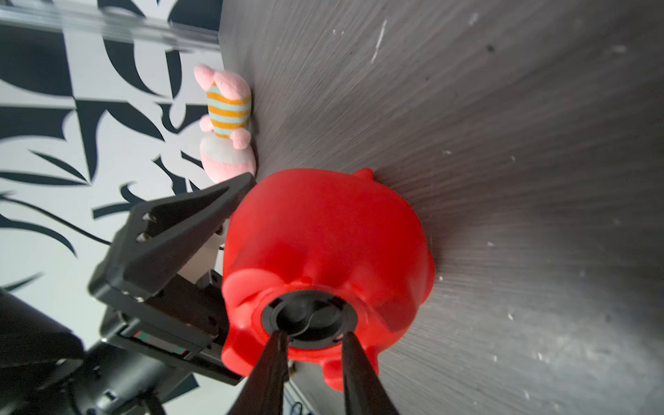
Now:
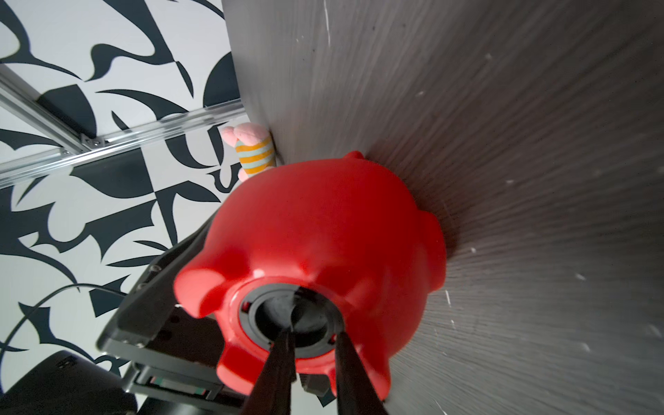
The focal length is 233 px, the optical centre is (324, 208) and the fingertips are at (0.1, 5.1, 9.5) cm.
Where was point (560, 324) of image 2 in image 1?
[484, 341]
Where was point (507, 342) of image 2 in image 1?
[440, 345]
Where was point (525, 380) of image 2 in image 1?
[442, 372]
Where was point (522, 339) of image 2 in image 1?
[452, 345]
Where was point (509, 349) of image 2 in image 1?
[439, 350]
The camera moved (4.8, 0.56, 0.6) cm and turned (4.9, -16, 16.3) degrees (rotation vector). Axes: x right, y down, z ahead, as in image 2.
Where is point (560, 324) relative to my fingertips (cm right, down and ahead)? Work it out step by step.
Match in image 1: (484, 341)
Lens distortion: small
Without the rotation = (484, 341) rotated by (-4.9, 16, -16.3) degrees = (674, 337)
Disparity in x = 674 - 560 = 114 px
Pixels from centre = 674 - 324 = 350 px
Depth = (focal length * move right - pixels from centre * move ahead) / disparity = (233 * 4.8 - 350 * 0.6) / 114 = (1118.4 - 210) / 114 = 908.4 / 114 = 8.0 cm
Right of the camera: about 8.1 cm
Down from the camera: about 3.7 cm
From the fingertips = (right, down, depth) - fingertips = (8.1, 3.7, 8.0) - (0.1, 5.1, 9.5) = (8.0, -1.4, -1.5) cm
Between the fingers? no
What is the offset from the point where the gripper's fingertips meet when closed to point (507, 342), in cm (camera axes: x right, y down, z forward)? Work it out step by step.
Match in image 1: (440, 345)
Lens distortion: small
Without the rotation = (440, 345) rotated by (-4.9, 16, -16.3) degrees = (601, 350)
Disparity in x = 601 - 507 = 94 px
Pixels from centre = 601 - 324 = 277 px
Depth = (focal length * move right - pixels from centre * move ahead) / disparity = (233 * 4.8 - 277 * 0.6) / 94 = (1118.4 - 166.2) / 94 = 952.2 / 94 = 10.1 cm
Right of the camera: about 8.0 cm
Down from the camera: about 5.4 cm
From the fingertips = (right, down, depth) - fingertips = (8.0, 5.4, 10.1) - (0.1, 5.1, 9.5) = (7.9, 0.3, 0.6) cm
Between the fingers? no
